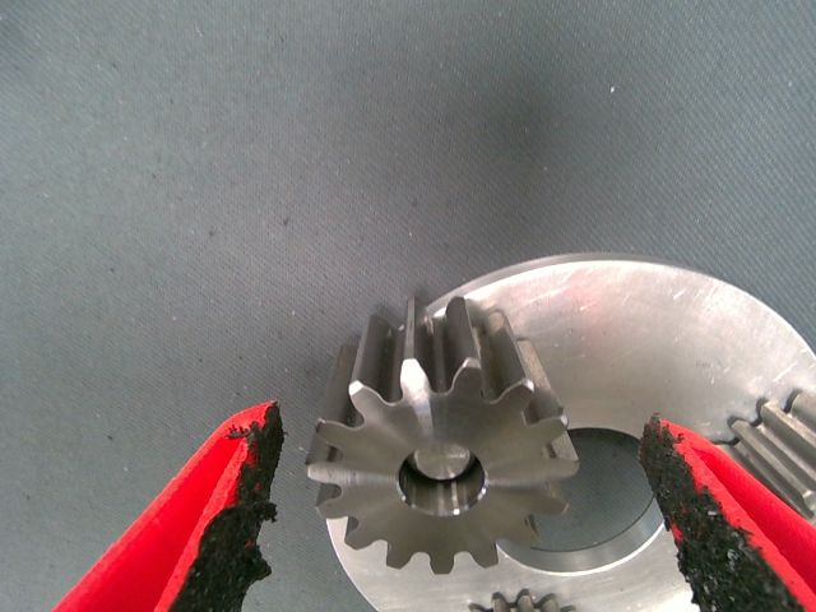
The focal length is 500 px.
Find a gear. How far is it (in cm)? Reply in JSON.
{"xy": [443, 445], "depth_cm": 8.9}
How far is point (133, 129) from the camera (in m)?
0.107
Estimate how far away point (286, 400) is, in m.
0.132
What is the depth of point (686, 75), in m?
0.104
